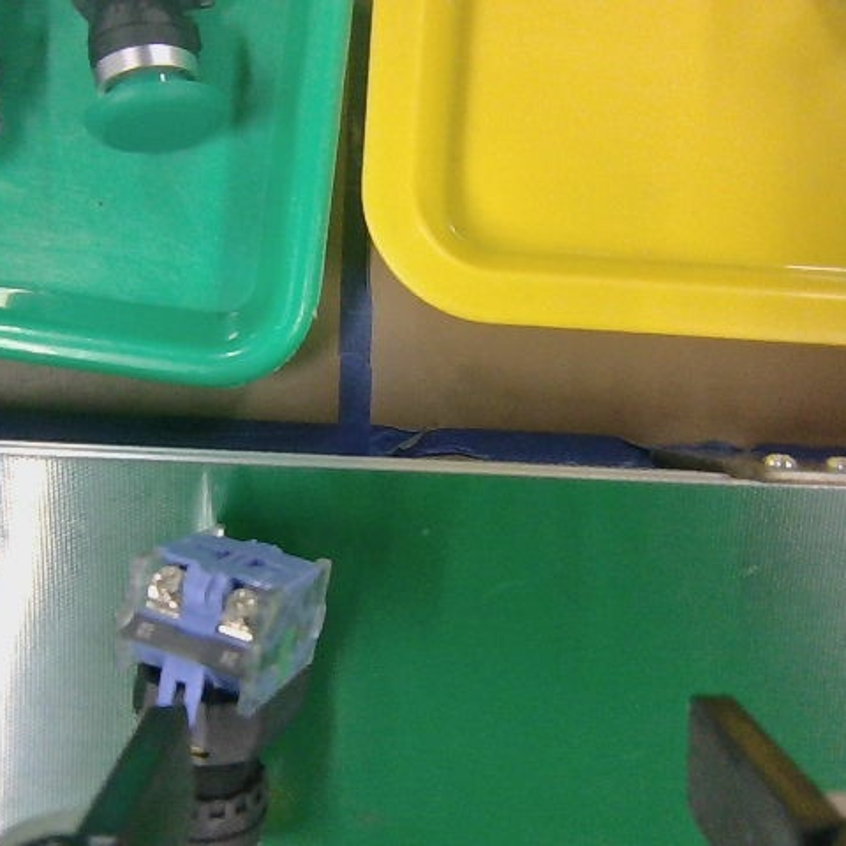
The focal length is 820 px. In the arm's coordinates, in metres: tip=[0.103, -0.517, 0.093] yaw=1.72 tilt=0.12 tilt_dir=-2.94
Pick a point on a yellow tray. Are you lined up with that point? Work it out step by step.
Yellow tray: pixel (635, 166)
Spot straight below the gripper: (426, 673)
Offset right in the picture: about 0.069 m
Offset up in the picture: about 0.133 m
Picture right, in the arm's axes = (cos(yaw), sin(yaw)) = (cos(1.72), sin(1.72)) = (-0.149, 0.989)
Picture up, in the arm's axes = (-sin(yaw), cos(yaw)) = (-0.989, -0.149)
Move = offset right * picture right + offset up * picture up = 0.069 * (-0.149, 0.989) + 0.133 * (-0.989, -0.149) = (-0.142, 0.048) m
Target = tip + move = (0.103, -0.517) + (-0.142, 0.048) = (-0.039, -0.469) m
Length of the move = sqrt((-0.142)^2 + 0.048^2) = 0.150 m
Lined up (within 0.02 m)? 0.150 >= 0.02, so no
